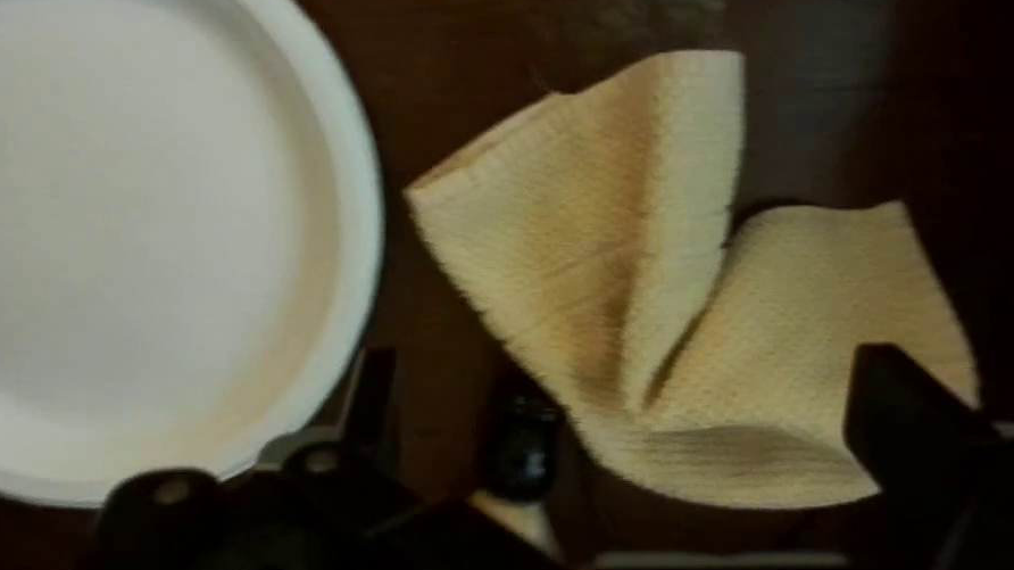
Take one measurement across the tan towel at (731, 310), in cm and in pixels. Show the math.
Actual size ≈ 18.5 cm
Edge pixels: (554, 95), (854, 459)
Apparent size = sqrt((854 - 554)^2 + (459 - 95)^2) = 472 px
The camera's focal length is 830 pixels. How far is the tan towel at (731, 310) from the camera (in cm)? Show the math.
Depth = focal length * actual size / apparent size = 830 * 18.5 / 472 = 32.5 cm
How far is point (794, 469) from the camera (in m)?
0.340
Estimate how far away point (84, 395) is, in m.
0.369
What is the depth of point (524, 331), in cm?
34.8
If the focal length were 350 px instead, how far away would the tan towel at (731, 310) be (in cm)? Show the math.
Depth = focal length * actual size / apparent size = 350 * 18.5 / 472 = 13.7 cm
